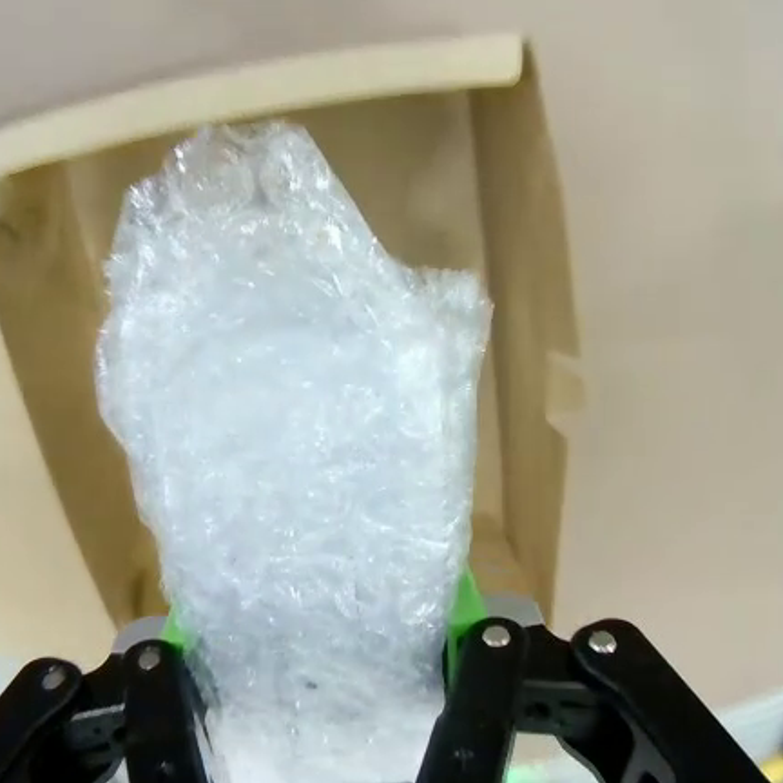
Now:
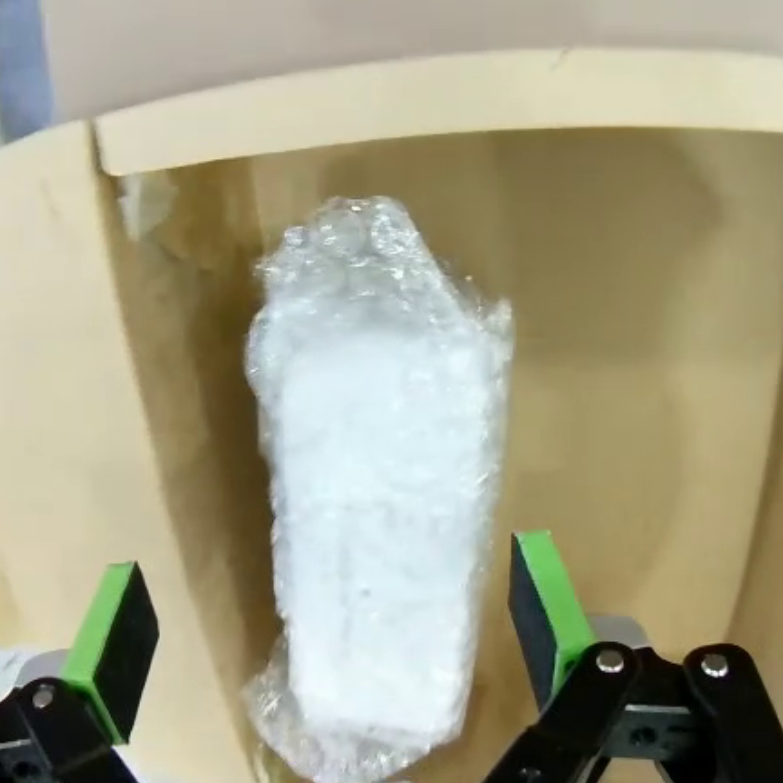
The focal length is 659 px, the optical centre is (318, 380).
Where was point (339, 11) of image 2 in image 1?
[128, 47]
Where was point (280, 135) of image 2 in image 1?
[79, 143]
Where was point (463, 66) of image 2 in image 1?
[184, 87]
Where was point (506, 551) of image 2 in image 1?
hidden
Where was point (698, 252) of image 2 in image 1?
[412, 190]
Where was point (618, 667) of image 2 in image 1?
on the gripper
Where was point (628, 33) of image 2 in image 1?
[340, 36]
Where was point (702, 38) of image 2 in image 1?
[399, 31]
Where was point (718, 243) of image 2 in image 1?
[427, 181]
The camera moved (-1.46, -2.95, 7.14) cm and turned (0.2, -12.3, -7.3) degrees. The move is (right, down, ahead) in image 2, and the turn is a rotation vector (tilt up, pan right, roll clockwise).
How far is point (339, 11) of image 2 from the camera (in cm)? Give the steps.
In image 1: (128, 47)
Lens distortion: too large to triangulate
Depth ≈ 18.6 cm
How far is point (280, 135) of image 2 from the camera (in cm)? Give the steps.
In image 1: (79, 143)
Lens distortion: too large to triangulate
Depth ≈ 11.6 cm
